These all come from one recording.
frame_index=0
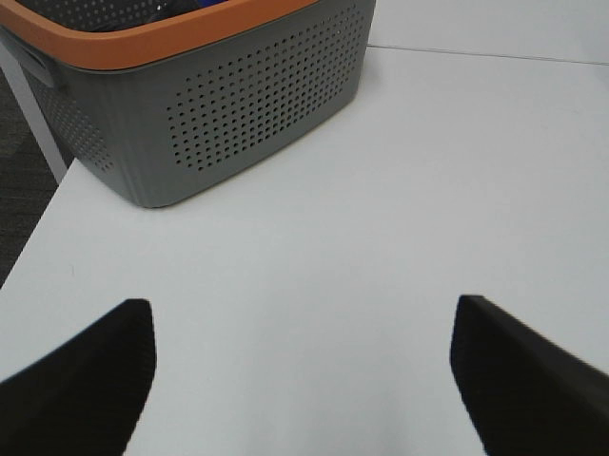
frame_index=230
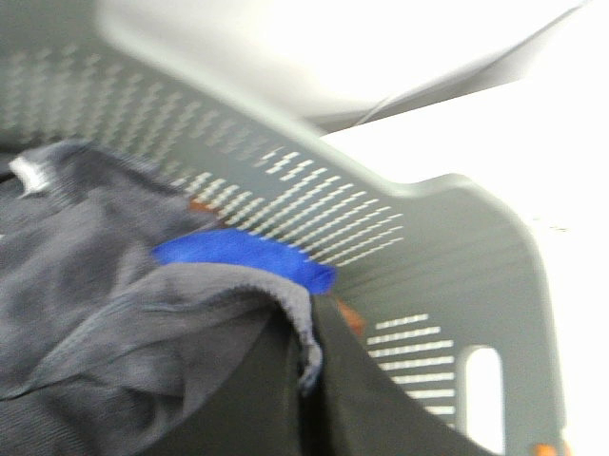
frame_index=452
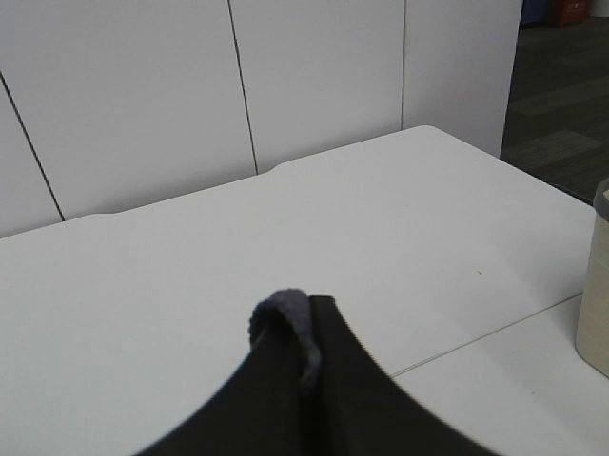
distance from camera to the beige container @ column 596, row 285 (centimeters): 48.8
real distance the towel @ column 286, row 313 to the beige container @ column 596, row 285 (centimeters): 49.6
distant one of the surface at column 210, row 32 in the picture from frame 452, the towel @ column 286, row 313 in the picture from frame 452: surface at column 210, row 32 in the picture from frame 452
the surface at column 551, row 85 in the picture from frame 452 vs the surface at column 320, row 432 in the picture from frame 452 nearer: surface at column 320, row 432 in the picture from frame 452
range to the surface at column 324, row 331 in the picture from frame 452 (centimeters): 9.7
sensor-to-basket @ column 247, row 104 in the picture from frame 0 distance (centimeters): 44.9
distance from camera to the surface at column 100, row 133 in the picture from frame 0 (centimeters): 40.3
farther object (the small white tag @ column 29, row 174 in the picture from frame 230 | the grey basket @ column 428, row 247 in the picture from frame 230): grey basket
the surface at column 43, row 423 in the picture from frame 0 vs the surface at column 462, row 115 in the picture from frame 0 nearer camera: surface at column 43, row 423 in the picture from frame 0
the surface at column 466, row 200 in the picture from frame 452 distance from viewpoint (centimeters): 85.2
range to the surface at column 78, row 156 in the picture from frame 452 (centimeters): 89.8
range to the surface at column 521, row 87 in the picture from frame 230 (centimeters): 78.2
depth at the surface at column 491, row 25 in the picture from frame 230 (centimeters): 53.8
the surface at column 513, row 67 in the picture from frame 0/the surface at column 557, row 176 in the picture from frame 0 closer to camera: surface at column 557, row 176 in the picture from frame 0
